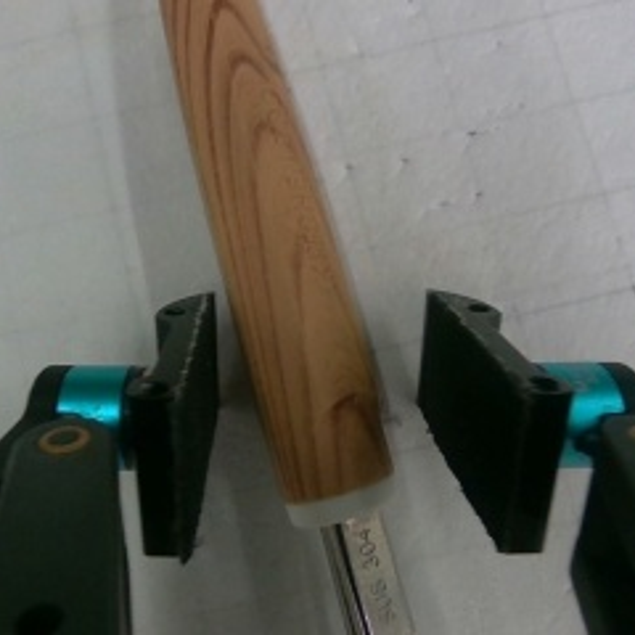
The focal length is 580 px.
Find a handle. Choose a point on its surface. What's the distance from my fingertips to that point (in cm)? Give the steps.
Where the fingertips would meet: pixel (306, 350), depth: about 11.2 cm
Handle: pixel (302, 337), depth: about 8.9 cm
Forward = object depth - fingertip depth = 8.9 - 11.2 = -2.3 cm
Right of the fingertips: about -0.2 cm
Down from the fingertips: about -0.3 cm
Straight-line distance = sqrt(forward^2 + right^2 + down^2) = sqrt((-2.3)^2 + (-0.2)^2 + (-0.3)^2) = 2.3 cm
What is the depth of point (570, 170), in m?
0.11
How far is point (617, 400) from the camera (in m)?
0.07
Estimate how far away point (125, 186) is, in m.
0.12
